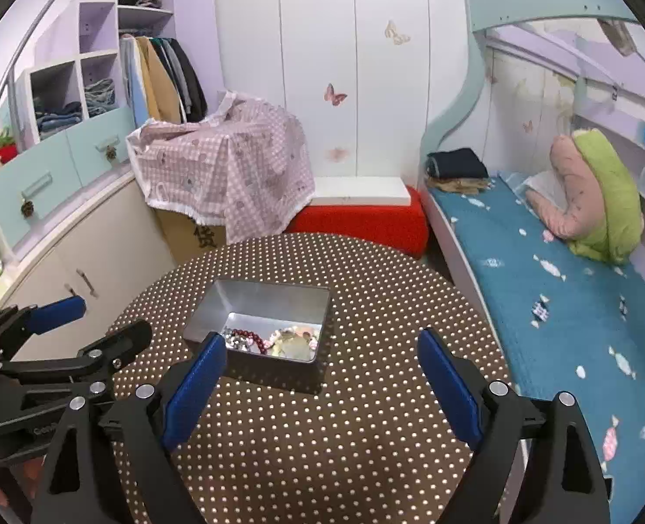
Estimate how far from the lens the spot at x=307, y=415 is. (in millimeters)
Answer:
244mm.
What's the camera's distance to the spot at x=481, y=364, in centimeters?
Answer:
26.6cm.
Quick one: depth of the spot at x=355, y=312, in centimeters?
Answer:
35.0cm.
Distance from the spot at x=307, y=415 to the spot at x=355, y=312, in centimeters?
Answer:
15.1cm.
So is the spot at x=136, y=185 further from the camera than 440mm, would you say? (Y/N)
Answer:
Y.
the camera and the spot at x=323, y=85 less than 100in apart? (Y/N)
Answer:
Y.
